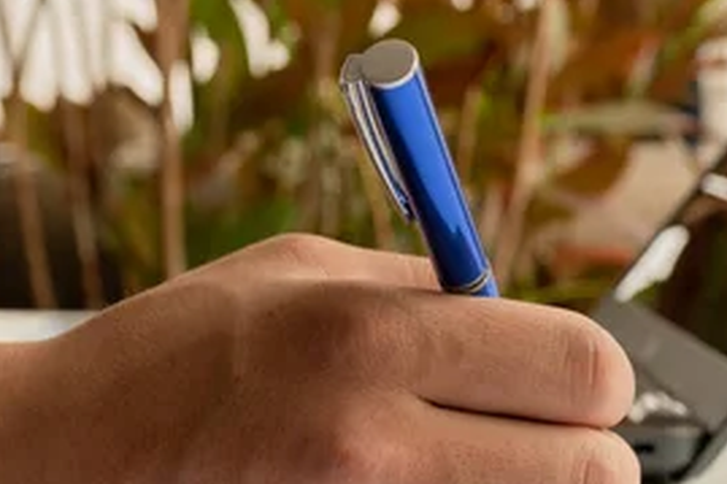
<question>Report the depth value at the blue pen.</question>
<answer>20.8 in</answer>
<question>How much distance separates the camera from the surface at (433, 409)?</question>
<answer>21.9 in</answer>
<question>Estimate depth: the pen clip.</question>
<answer>20.6 in</answer>
<question>Given 50 in, is the surface at (4, 452) nearer the camera than that? Return a boolean.</question>
<answer>true</answer>
<question>Report the depth value at the surface at (36, 363).</question>
<answer>22.7 in</answer>
<question>is the surface at (128, 442) closer than 42 in to the camera
Return a boolean.</question>
<answer>true</answer>
<question>What is the true 3D distance from the pen clip near (371, 133) to the blue pen near (417, 160)?</question>
<answer>0.5 in</answer>
